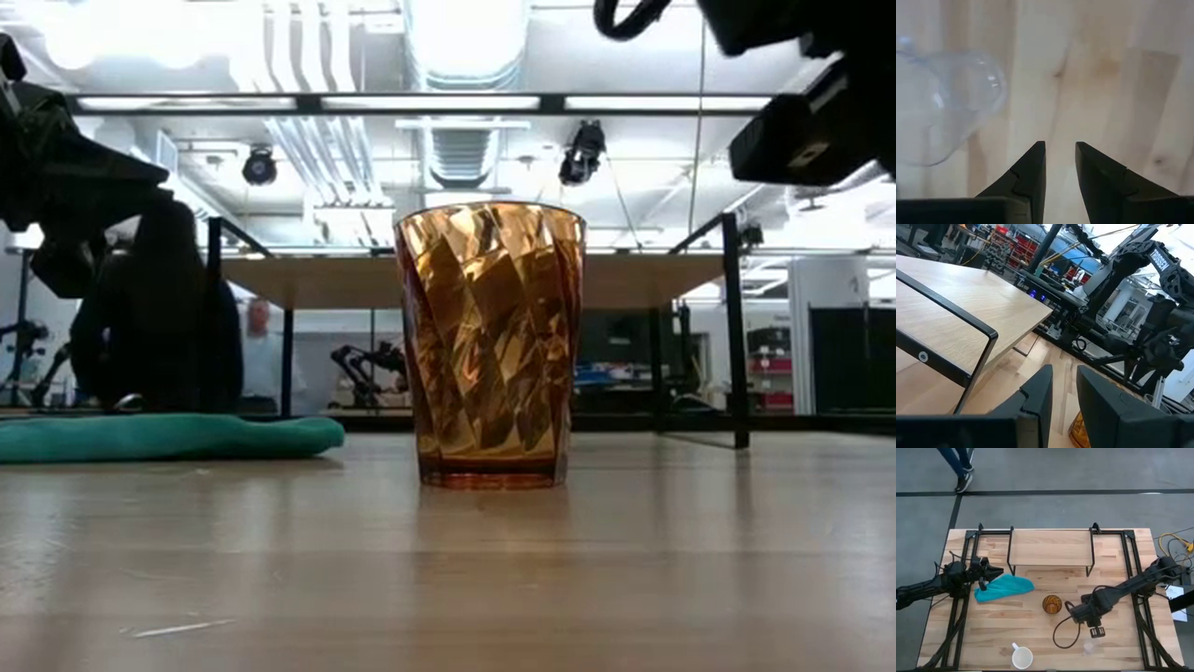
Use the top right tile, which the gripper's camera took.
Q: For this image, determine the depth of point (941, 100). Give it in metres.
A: That's 0.221 metres.
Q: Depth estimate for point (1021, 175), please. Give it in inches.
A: I'd say 2.7 inches.
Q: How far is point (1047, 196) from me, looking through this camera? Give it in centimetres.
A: Roughly 23.5 centimetres.
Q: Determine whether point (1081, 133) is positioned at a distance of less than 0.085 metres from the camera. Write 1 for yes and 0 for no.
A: 0
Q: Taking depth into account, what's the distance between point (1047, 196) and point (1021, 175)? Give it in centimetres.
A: Straight line: 18.1 centimetres.
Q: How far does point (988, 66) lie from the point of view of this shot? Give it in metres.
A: Roughly 0.201 metres.
